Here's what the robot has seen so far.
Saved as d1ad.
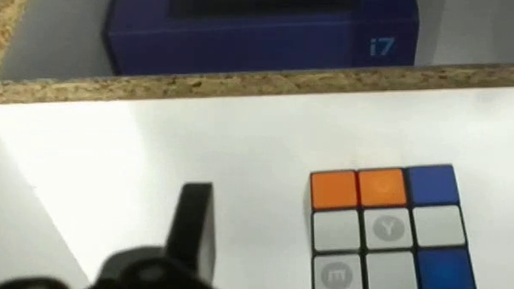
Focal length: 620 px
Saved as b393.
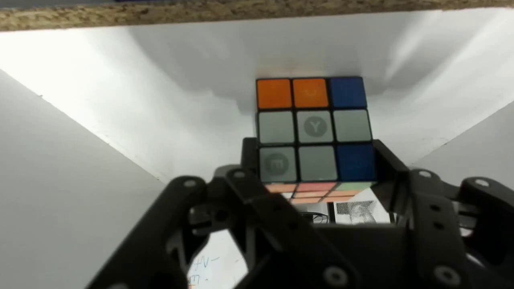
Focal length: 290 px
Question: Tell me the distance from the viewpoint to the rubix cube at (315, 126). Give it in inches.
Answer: 5.8 inches

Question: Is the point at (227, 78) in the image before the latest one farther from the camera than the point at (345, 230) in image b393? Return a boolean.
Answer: true

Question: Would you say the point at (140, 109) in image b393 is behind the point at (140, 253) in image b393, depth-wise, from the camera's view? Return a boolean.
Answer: true

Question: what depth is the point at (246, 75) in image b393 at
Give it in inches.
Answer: 5.9 inches

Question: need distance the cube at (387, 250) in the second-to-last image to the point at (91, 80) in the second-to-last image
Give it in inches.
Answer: 4.8 inches

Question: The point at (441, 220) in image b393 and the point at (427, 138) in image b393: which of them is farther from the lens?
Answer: the point at (427, 138) in image b393

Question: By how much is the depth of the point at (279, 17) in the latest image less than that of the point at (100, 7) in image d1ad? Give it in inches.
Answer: 9.5 inches

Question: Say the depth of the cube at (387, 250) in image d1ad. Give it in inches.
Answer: 8.5 inches

